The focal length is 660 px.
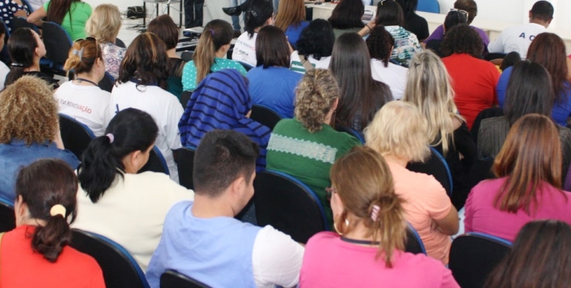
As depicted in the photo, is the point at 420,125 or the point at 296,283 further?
the point at 420,125

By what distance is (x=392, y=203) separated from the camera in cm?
175

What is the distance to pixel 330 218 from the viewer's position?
2822 millimetres

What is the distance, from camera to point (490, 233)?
2.39m

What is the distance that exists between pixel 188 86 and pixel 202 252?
8.12 feet

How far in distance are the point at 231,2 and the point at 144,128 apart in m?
7.68

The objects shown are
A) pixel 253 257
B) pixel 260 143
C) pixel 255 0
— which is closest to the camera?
pixel 253 257

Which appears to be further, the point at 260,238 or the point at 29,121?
the point at 29,121

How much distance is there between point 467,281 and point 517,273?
800 millimetres

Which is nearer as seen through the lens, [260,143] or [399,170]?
[399,170]

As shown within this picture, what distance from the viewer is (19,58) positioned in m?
4.33

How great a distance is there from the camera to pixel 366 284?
170 cm

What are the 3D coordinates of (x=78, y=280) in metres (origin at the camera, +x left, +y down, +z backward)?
(0.55, 0.36, -1.77)

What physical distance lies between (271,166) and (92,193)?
890mm

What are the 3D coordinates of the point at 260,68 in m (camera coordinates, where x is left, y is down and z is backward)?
(0.16, -0.46, -4.05)

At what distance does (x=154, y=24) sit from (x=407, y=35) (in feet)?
6.25

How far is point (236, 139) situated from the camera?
2144 mm

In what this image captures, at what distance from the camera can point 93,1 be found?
11.7 m

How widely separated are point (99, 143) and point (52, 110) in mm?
532

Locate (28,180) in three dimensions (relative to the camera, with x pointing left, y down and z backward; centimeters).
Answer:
(71, 10, -183)

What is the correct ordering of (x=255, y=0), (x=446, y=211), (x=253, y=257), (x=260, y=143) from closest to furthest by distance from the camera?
1. (x=253, y=257)
2. (x=446, y=211)
3. (x=260, y=143)
4. (x=255, y=0)

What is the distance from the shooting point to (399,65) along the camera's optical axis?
15.1 feet

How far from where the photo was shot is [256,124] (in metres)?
3.37
